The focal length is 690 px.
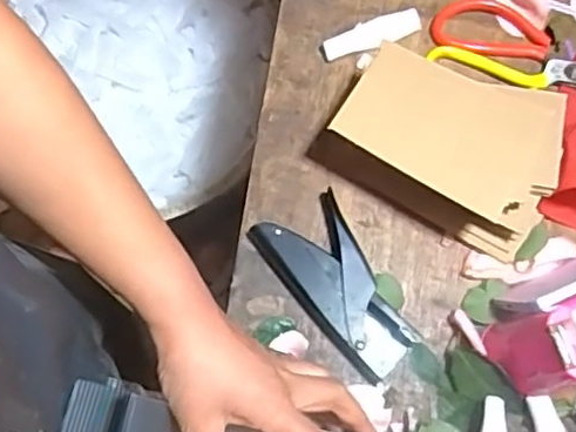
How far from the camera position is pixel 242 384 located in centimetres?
43.2

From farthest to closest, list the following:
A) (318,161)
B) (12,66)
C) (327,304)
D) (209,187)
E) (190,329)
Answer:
(209,187) > (318,161) > (327,304) > (190,329) > (12,66)

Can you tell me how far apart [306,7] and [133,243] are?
1.066ft

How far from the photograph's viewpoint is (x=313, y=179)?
23.21 inches

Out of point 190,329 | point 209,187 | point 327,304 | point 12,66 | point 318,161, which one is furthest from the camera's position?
point 209,187

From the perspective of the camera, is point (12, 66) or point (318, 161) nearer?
point (12, 66)

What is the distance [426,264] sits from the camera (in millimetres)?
570

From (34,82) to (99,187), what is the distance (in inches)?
2.67

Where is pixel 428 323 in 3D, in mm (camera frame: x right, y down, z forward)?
(111, 85, 555)

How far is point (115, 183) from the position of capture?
0.41 m

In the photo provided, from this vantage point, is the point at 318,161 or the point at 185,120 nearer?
the point at 318,161

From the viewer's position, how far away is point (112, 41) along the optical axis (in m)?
1.09

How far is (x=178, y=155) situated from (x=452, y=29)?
536mm

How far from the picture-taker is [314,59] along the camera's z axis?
62.1 centimetres

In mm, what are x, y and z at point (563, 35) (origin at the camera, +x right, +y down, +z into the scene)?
(240, -157, 617)

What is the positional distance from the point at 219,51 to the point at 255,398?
78.2cm

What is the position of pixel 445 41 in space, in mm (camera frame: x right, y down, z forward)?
(137, -152, 614)

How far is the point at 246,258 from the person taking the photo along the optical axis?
0.57 meters

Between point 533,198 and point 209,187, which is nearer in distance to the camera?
point 533,198

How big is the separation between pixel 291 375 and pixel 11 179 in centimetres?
22.3

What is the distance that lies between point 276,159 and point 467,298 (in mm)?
195

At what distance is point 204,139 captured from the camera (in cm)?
107.4

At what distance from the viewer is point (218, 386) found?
1.404 feet
